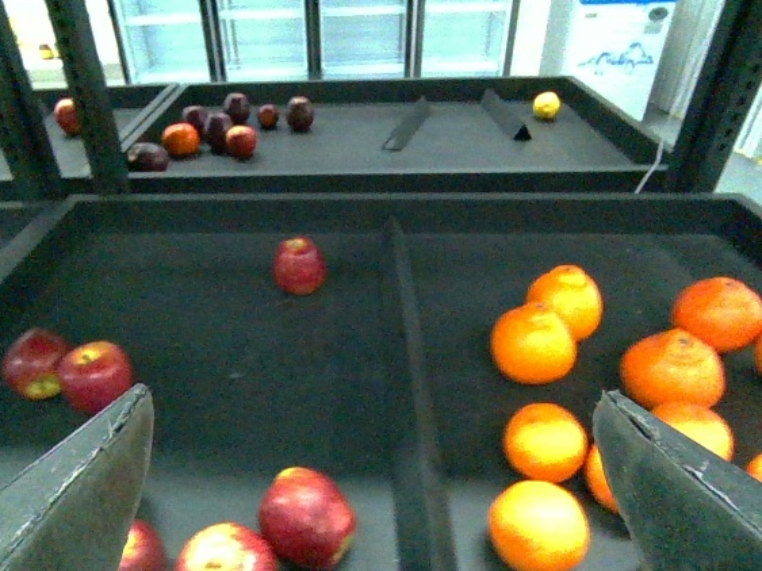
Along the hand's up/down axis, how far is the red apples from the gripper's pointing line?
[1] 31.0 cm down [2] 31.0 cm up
[1]
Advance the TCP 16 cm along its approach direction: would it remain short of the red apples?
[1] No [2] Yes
[2]
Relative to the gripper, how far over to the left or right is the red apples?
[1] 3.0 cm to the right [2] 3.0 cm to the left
[2]
